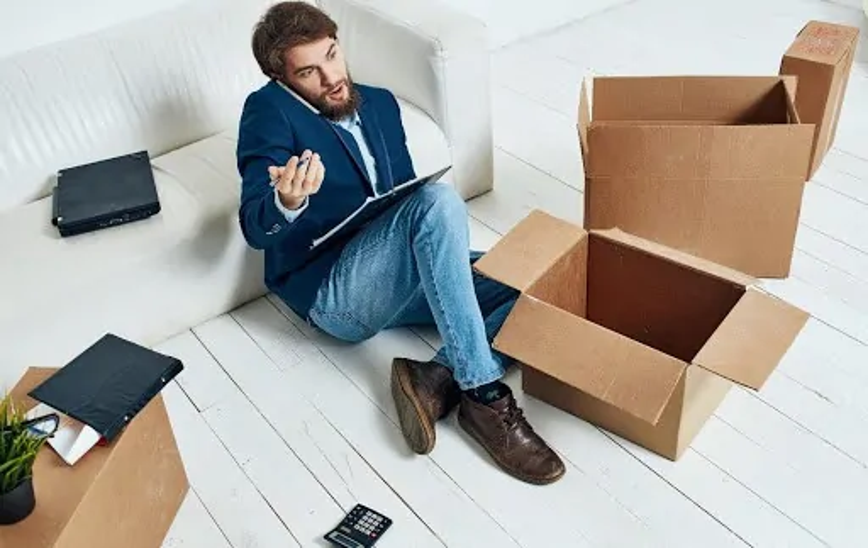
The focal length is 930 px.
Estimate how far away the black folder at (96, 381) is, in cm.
156.4
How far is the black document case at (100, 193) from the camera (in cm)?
208.6
